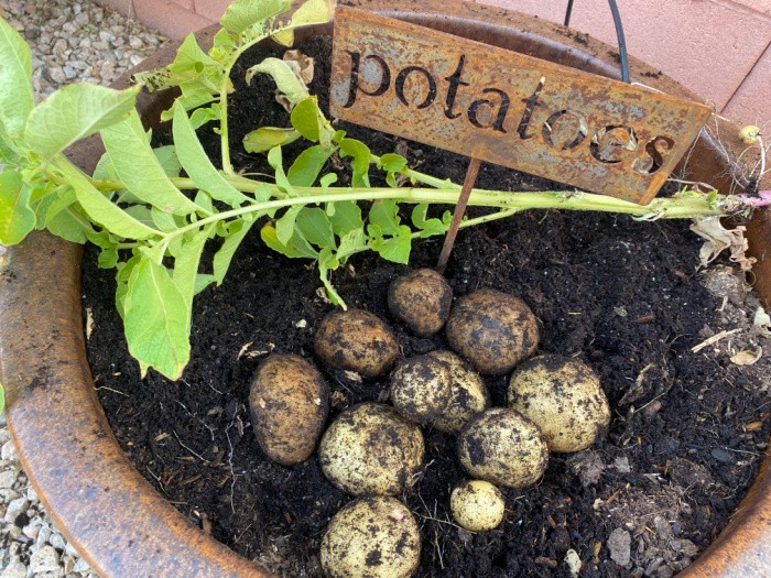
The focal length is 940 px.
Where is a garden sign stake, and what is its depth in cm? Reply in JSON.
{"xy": [509, 109], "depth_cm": 51.5}
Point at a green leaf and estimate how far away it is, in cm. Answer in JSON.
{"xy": [156, 319], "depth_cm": 46.4}
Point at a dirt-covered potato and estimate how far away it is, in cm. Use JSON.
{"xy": [288, 407], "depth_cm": 56.3}
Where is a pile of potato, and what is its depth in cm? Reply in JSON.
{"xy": [417, 404], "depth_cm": 56.7}
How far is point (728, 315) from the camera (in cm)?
65.2
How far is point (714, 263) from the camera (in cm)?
68.7
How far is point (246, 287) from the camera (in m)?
0.64
